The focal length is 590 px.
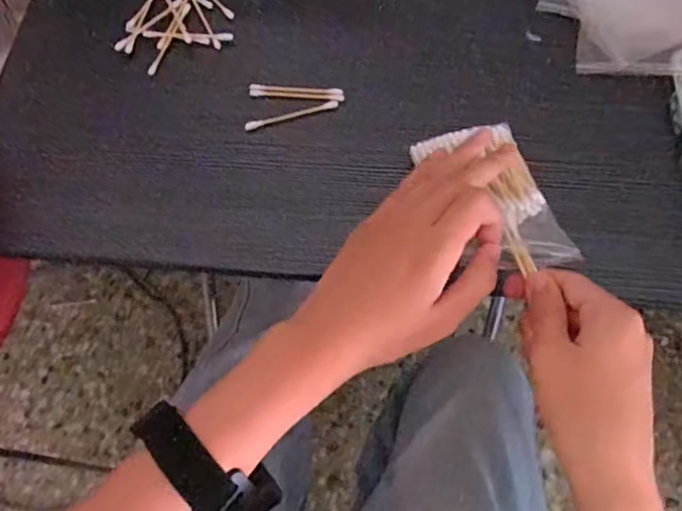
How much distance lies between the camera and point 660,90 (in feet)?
1.397

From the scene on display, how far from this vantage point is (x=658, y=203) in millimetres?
405

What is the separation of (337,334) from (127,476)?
121 millimetres

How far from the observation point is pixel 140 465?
0.914 feet

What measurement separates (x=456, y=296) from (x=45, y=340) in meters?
0.783

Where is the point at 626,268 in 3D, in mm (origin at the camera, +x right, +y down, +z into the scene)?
(192, 8, 410)

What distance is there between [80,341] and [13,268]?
0.484 metres

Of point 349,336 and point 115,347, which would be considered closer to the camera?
point 349,336

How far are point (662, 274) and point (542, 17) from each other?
212 mm

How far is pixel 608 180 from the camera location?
422mm

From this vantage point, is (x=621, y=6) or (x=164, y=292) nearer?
(x=621, y=6)

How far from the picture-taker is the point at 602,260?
41.6 cm

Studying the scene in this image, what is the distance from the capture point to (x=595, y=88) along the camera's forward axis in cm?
44.3

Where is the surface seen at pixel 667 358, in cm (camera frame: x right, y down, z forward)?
(45.4, 14.3, 85.3)

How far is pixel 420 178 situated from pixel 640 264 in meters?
0.173

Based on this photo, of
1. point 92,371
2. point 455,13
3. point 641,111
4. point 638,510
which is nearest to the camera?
point 638,510

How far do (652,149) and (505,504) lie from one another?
285 mm

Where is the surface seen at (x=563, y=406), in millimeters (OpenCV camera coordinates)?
(104, 71, 285)

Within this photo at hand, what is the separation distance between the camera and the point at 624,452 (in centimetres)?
27.4

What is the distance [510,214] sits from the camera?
1.186ft

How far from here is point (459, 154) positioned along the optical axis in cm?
35.0

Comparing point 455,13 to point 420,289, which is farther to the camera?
point 455,13

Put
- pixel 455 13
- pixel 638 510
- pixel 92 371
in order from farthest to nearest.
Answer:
pixel 92 371
pixel 455 13
pixel 638 510
